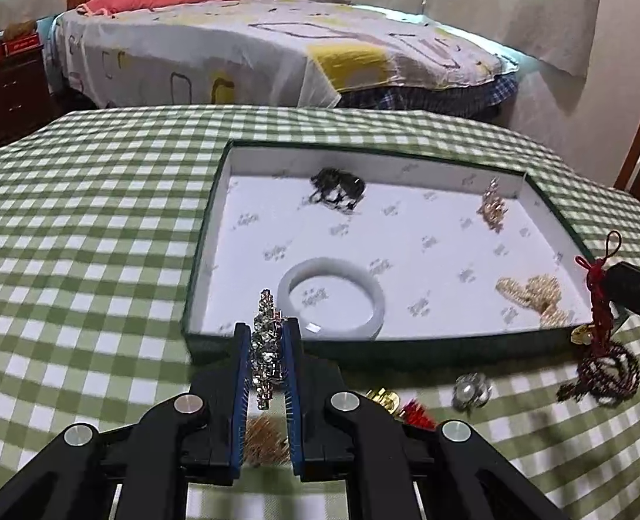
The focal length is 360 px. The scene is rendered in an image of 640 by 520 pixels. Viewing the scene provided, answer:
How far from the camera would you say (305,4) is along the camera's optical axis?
5.051 ft

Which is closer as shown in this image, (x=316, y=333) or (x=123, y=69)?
(x=316, y=333)

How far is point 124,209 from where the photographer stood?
274 mm

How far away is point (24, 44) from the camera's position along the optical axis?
3.781ft

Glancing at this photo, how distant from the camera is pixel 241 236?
267 mm

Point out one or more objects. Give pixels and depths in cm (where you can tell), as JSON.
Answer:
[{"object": "green tray", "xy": [198, 256], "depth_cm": 20.3}, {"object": "pearl ring", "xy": [471, 391]}, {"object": "bed", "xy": [263, 51], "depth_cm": 57.8}, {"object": "dark red bead bracelet", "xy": [606, 371]}, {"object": "white bangle", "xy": [332, 300]}]

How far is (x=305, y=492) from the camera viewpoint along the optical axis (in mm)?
146

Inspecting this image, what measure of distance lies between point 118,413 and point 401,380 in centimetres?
15.8

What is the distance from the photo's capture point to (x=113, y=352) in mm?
181

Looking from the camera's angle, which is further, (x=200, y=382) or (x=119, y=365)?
(x=119, y=365)

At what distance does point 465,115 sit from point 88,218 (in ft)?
4.227

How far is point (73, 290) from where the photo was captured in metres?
0.205

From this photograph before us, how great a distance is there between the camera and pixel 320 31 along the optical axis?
72.0cm

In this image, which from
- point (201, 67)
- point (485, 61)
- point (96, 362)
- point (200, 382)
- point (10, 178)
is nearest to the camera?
point (200, 382)

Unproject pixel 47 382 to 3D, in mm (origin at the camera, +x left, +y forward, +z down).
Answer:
(153, 154, 74)

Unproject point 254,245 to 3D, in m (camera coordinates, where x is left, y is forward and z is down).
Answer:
(0.048, 0.262, -0.011)

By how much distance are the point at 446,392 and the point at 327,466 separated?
15.6 cm

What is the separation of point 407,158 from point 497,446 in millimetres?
268
